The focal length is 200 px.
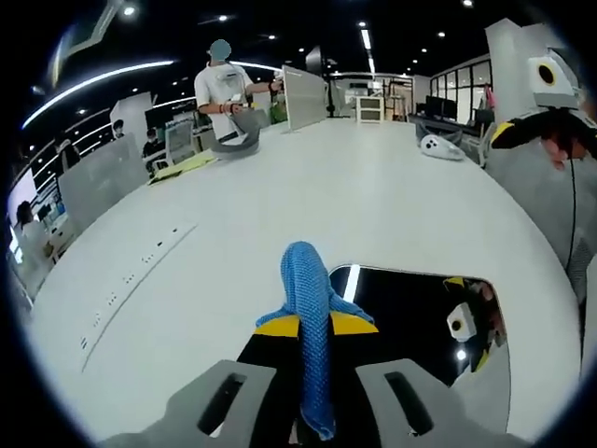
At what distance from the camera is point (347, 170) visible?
375 mm

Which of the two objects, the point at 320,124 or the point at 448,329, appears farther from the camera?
the point at 320,124

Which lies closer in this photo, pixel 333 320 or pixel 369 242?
pixel 333 320

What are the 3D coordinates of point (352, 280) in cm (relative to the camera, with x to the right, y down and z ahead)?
(3.4, 4.3, 15.5)

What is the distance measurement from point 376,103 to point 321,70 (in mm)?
800

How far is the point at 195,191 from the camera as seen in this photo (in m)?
0.375

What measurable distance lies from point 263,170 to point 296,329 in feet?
1.306

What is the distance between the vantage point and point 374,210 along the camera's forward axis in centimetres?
24.7

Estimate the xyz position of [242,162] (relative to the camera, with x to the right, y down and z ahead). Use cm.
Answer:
(-19.2, -18.4, 51.2)

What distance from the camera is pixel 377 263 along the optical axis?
17.3 centimetres

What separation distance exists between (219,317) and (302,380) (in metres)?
0.097

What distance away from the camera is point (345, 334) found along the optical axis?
78mm

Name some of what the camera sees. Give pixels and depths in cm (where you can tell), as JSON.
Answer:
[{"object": "mirror", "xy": [410, 299]}, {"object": "white shirt", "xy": [222, 89], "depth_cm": 105.8}, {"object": "blue cleaning cloth", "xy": [308, 308], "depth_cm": 10.1}]

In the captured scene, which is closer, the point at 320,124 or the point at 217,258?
the point at 217,258

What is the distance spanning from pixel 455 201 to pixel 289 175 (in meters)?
0.306

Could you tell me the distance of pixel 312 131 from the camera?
0.890 m

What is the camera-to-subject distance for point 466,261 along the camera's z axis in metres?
0.156

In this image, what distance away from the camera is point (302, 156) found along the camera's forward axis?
1.606 feet
